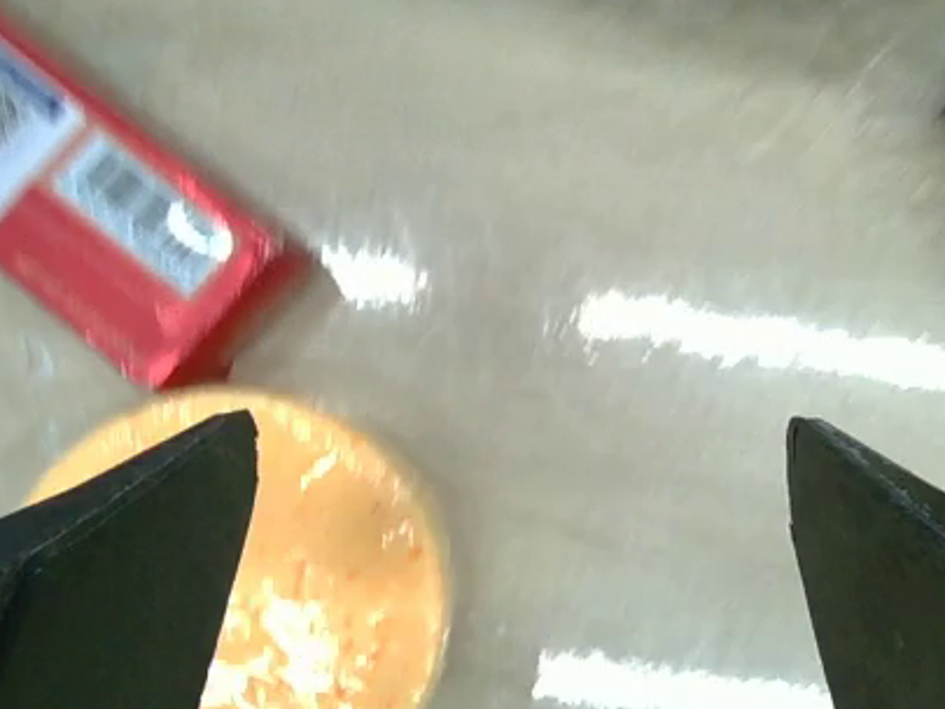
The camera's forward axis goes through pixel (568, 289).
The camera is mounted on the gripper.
Q1. State the position of the round yellow disc relative to the fingertips of the gripper as x, y, z values in meters, with the camera axes being x right, y down, z forward.
A1. (-0.045, 0.050, 0.061)

